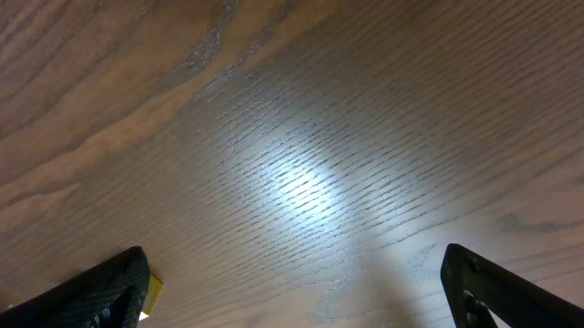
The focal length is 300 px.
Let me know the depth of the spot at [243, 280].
243 millimetres
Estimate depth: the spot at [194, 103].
175 millimetres
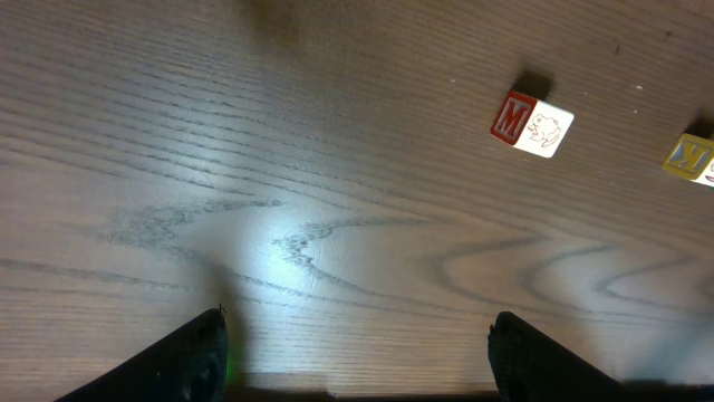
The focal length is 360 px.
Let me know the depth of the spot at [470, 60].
218 millimetres
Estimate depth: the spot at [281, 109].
207 millimetres
